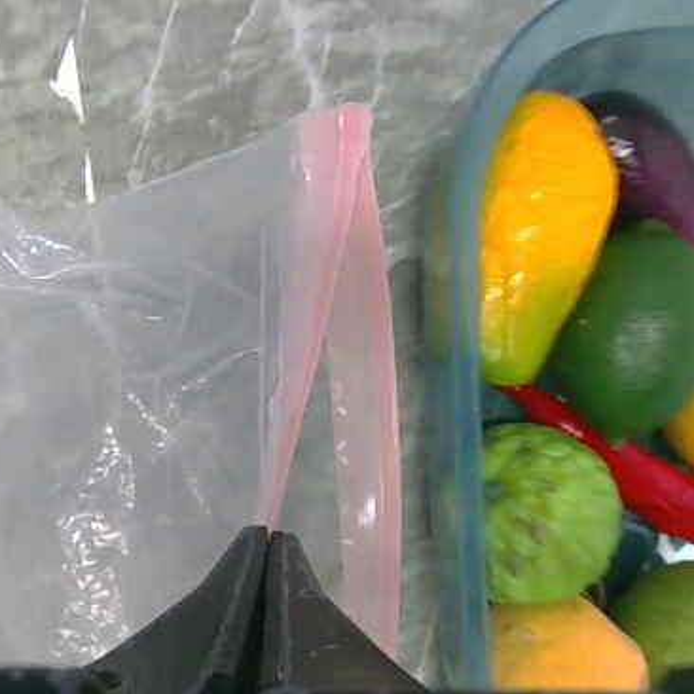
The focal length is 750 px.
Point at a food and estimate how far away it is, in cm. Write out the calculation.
Position in the image: (550, 182)
Edges: (531, 378), (560, 95)
Size in pixels = sqrt((560 - 531)^2 + (378 - 95)^2) = 284 px
Physical size ≈ 10.4 cm
Depth = focal length * physical size / size in pixels = 750 * 10.4 / 284 = 27.5 cm
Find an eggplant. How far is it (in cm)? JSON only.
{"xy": [668, 186], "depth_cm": 30.3}
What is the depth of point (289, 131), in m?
0.29
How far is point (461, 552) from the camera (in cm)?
26.4
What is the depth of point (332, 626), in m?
0.10
